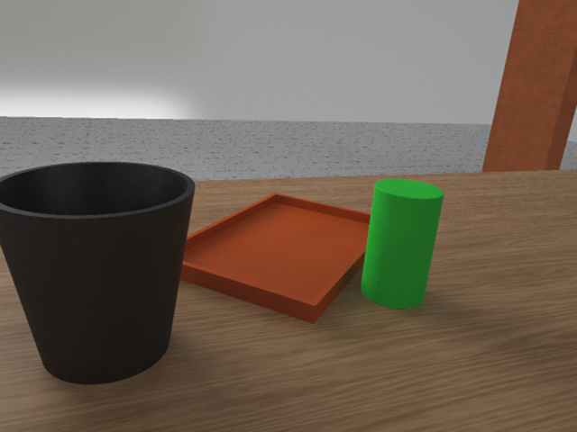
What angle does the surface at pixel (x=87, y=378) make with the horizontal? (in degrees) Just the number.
81
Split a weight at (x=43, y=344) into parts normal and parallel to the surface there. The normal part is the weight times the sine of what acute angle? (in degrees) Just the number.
9
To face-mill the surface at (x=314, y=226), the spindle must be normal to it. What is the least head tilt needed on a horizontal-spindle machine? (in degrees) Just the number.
90
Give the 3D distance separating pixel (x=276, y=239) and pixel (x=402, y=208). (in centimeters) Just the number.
12.0
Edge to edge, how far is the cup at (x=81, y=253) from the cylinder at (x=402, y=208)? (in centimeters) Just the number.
10.4
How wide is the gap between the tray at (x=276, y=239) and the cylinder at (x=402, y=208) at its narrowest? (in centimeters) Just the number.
0.8
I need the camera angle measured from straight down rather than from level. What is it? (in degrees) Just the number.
70
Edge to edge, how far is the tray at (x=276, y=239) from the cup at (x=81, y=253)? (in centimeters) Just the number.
3.9
